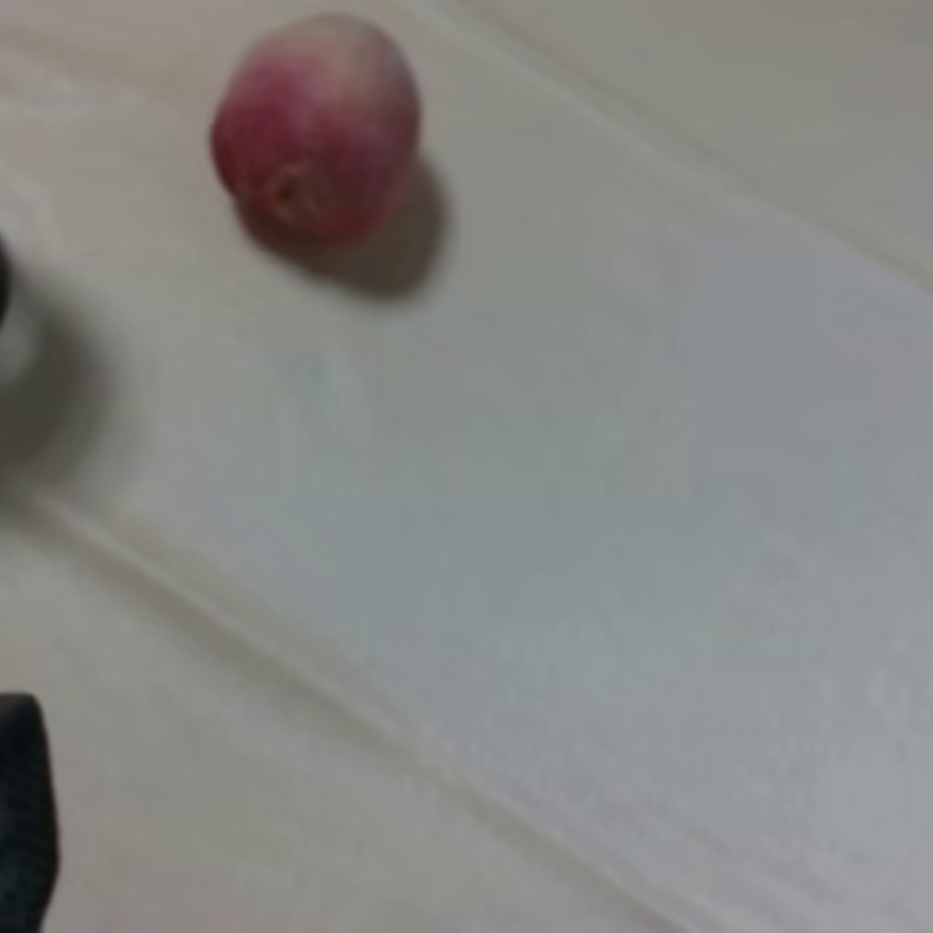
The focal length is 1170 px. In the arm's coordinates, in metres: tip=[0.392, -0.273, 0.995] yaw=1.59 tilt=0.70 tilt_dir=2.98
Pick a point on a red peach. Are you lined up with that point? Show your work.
Red peach: at (319, 111)
Spot straight below the gripper: (342, 812)
Gap right in the picture ≈ -0.016 m
Gap up in the picture ≈ 0.208 m
Picture right, in the arm's axes = (cos(yaw), sin(yaw)) = (cos(1.59), sin(1.59)) = (-0.019, 1.000)
Picture up, in the arm's axes = (-sin(yaw), cos(yaw)) = (-1.000, -0.019)
Move = gap right · picture right + gap up · picture up = -0.016 · (-0.019, 1.000) + 0.208 · (-1.000, -0.019) = (-0.208, -0.020) m
New position = tip + move = (0.392, -0.273) + (-0.208, -0.020) = (0.184, -0.293) m
Length of the move = √((-0.208)² + (-0.020)²) = 0.209 m
Lined up (within 0.02 m)? 0.209 ≥ 0.02, so no
